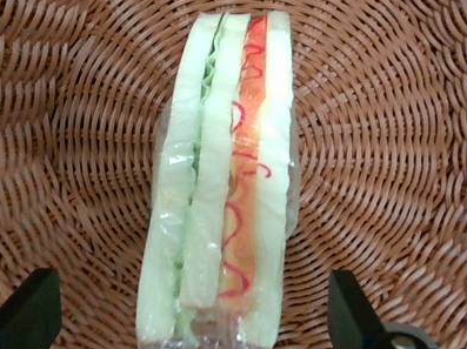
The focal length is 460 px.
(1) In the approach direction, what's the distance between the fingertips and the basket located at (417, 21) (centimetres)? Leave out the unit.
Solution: 10
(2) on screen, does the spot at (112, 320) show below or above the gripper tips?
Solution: below
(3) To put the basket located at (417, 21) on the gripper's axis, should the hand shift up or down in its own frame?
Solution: up
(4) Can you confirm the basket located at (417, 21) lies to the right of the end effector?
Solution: yes
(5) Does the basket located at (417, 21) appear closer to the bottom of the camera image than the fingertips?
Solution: no
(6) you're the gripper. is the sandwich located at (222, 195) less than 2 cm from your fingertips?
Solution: no
